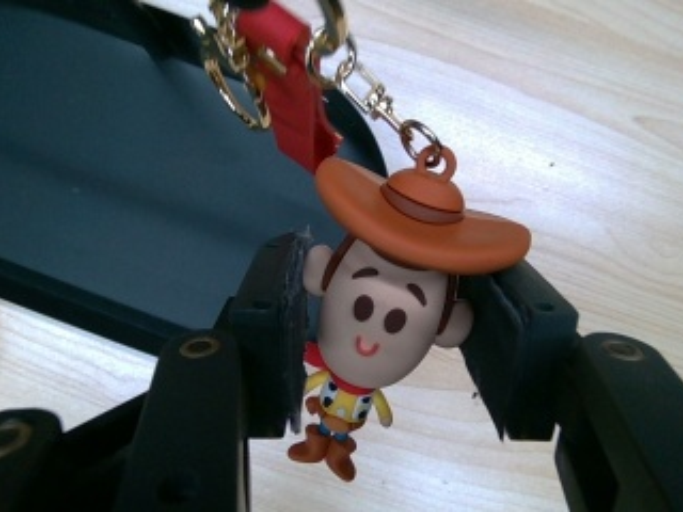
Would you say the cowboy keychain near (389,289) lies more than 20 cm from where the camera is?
no

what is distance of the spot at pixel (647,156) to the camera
The spot at pixel (647,156) sits 24.8 cm from the camera.

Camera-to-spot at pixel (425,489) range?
From where the picture was taken, the spot at pixel (425,489) is about 24.6 cm away.

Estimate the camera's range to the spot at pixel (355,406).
The distance between the lens and the spot at pixel (355,406) is 9.9 cm.

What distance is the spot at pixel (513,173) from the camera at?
The camera is separated from the spot at pixel (513,173) by 24.8 cm.

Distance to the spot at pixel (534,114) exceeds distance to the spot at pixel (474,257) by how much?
The depth gap between the spot at pixel (474,257) and the farther spot at pixel (534,114) is 16.9 cm.

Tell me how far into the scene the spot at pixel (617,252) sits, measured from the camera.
The depth at the spot at pixel (617,252) is 24.7 cm.

